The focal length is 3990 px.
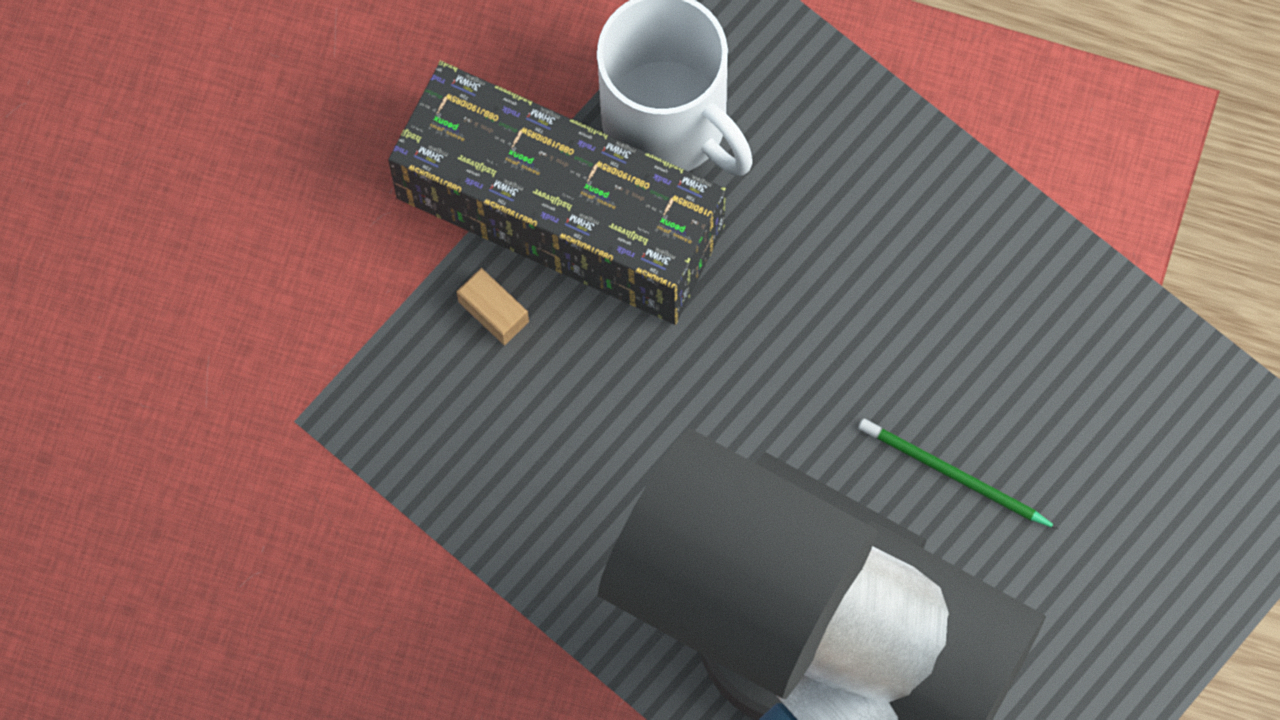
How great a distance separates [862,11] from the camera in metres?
2.525

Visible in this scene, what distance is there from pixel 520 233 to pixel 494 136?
0.203ft

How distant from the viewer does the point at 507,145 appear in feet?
7.945

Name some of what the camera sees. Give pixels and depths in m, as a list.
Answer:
- block [492, 306]: 2.446 m
- pen [953, 472]: 2.428 m

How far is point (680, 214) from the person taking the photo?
2408mm

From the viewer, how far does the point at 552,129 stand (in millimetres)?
2424

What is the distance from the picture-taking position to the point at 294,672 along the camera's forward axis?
2.406 metres

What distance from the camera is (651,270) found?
2.397 meters

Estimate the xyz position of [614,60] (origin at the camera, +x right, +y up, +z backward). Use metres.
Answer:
(-0.016, 0.185, -2.465)

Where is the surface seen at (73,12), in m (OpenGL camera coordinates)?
(-0.360, 0.221, -2.532)

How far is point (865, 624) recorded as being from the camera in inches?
77.55

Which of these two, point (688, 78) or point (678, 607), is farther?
point (688, 78)

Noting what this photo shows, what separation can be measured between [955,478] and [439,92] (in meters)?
0.393

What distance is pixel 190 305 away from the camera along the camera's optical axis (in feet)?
8.117

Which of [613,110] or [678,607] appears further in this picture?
[613,110]

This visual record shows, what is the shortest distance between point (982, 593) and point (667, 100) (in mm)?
556

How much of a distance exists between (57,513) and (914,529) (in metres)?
0.523
